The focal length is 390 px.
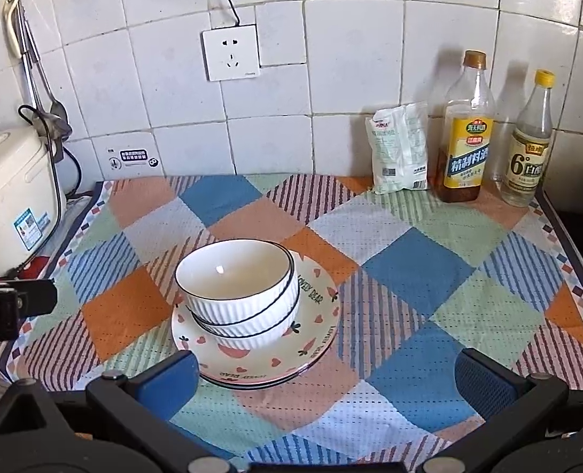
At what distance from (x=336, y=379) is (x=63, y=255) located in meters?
0.533

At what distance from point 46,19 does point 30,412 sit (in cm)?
77.9

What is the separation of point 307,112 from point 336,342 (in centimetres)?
39.4

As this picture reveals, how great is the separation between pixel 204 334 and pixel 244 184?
1.147ft

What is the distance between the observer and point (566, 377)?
37.5 centimetres

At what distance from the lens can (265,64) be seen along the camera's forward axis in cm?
60.9

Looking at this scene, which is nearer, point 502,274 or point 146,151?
point 502,274

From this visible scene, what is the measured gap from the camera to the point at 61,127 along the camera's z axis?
65.6 centimetres

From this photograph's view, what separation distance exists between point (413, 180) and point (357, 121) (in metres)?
0.141

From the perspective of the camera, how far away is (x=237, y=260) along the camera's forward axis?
17.23 inches

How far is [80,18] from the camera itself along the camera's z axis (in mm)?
562

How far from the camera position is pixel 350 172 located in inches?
28.58

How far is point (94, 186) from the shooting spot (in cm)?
80.5

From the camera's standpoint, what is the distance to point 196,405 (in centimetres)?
42.2

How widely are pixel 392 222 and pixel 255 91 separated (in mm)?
317

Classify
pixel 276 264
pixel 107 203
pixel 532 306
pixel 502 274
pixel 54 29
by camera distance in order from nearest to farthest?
pixel 276 264, pixel 532 306, pixel 502 274, pixel 54 29, pixel 107 203

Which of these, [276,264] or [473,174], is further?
[473,174]

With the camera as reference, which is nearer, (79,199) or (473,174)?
(473,174)

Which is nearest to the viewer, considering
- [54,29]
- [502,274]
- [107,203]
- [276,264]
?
[276,264]

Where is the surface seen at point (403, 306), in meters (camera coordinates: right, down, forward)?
(0.143, 0.089, 0.492)

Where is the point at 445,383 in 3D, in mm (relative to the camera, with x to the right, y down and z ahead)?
(171, 165, 401)

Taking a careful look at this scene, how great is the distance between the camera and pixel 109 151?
75.0 cm

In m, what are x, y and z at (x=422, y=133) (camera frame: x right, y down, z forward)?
(0.218, -0.177, 0.629)
